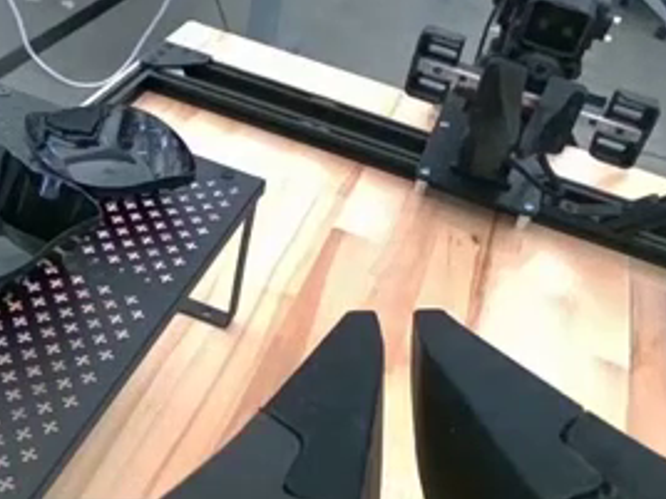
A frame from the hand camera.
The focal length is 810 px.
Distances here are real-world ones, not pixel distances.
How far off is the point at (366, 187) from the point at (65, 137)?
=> 374 mm
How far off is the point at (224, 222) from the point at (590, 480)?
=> 439 mm
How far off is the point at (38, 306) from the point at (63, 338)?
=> 26 mm
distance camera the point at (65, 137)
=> 476 mm
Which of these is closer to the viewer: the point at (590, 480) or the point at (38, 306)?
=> the point at (590, 480)
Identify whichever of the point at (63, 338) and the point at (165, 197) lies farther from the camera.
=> the point at (165, 197)
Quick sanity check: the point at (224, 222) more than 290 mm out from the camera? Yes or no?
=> yes
